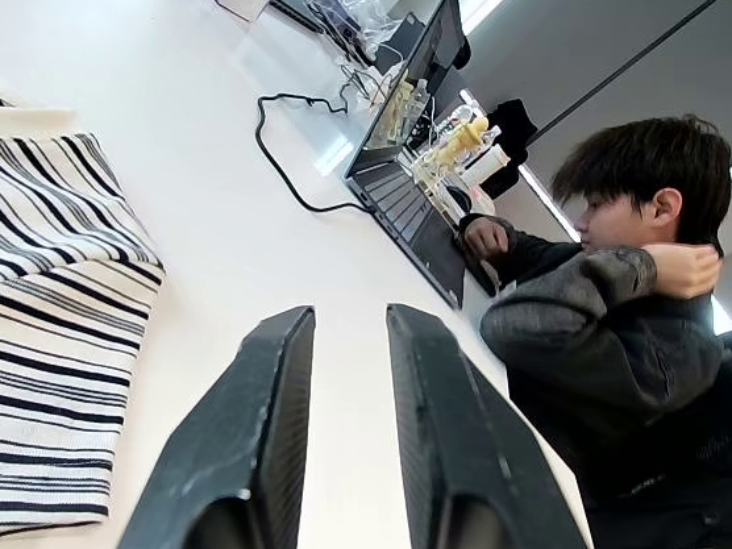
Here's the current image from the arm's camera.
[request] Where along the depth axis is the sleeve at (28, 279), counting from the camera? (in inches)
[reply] approximately 6.1 inches
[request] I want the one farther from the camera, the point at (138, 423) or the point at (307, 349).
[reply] the point at (138, 423)
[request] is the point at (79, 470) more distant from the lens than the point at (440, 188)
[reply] no
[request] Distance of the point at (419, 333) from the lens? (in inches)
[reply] approximately 3.0 inches
